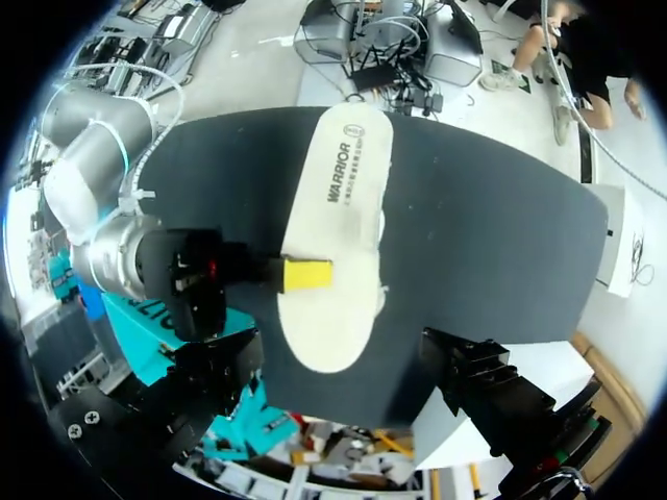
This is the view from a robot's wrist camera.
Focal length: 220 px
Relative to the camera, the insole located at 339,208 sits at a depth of 169mm.
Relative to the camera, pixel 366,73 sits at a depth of 737mm.
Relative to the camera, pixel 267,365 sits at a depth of 426mm.
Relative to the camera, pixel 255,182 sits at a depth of 319mm.
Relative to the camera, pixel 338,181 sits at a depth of 166mm.
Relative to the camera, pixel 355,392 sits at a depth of 410mm.
